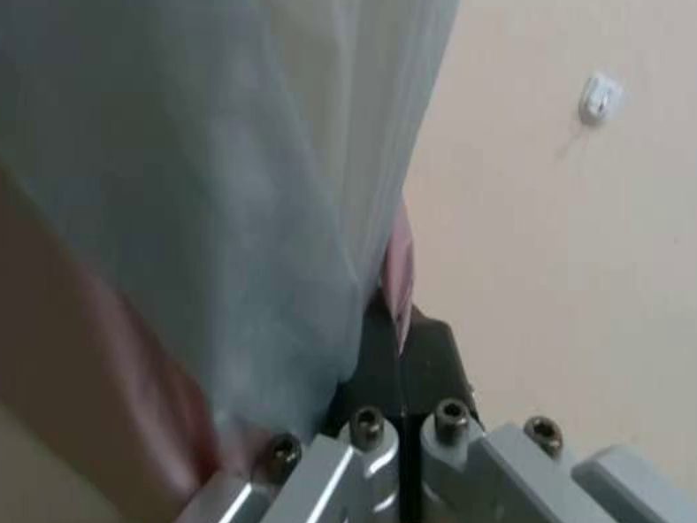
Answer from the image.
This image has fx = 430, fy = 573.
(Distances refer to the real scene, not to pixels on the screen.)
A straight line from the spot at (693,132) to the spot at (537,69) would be 22.3 centimeters long.
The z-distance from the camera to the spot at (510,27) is 65.8 centimeters.
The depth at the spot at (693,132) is 59.8 centimeters.
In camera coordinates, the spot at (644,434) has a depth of 58.9 centimeters.
